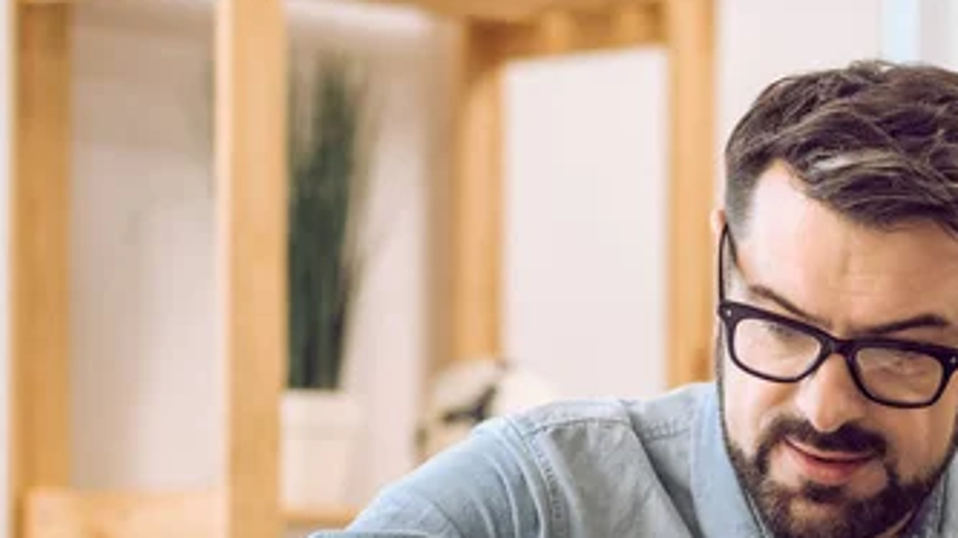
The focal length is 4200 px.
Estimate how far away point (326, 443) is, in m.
3.65
